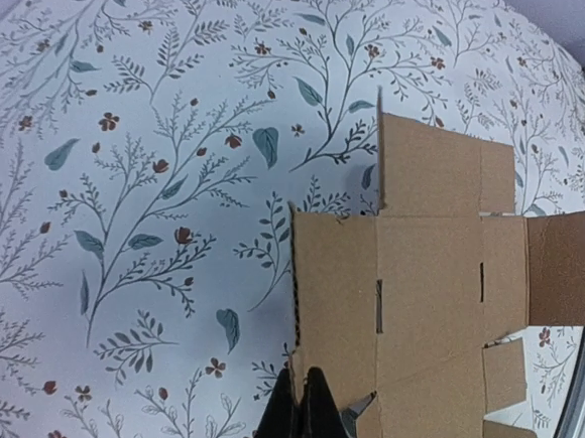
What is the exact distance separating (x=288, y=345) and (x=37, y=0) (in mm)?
429

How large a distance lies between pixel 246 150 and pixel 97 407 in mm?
208

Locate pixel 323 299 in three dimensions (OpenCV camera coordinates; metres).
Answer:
(0.014, 0.037, 0.154)

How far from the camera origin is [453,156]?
0.212 meters

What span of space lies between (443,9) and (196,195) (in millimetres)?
373

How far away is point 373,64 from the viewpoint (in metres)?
0.291

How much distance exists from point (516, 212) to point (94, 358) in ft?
1.186

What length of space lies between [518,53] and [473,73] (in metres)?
0.126

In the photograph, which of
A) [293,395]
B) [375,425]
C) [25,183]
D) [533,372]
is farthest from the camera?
[533,372]

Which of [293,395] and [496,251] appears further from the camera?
[496,251]

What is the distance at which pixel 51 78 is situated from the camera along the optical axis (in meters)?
0.233

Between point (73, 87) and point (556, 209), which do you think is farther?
point (556, 209)

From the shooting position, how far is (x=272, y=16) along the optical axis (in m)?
0.289

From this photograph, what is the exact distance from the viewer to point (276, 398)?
74mm

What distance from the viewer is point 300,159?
249 mm

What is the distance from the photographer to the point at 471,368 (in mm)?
209

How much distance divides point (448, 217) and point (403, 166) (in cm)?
5.1

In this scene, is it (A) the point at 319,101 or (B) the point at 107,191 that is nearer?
(B) the point at 107,191

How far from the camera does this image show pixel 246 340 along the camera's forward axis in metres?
0.208

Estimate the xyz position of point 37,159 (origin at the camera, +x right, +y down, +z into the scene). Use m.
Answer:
(-0.197, -0.044, 0.213)

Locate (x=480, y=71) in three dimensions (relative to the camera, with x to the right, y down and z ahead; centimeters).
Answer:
(21.1, -16.4, 32.1)

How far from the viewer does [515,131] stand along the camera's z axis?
0.305m

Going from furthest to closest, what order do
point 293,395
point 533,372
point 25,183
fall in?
point 533,372, point 25,183, point 293,395
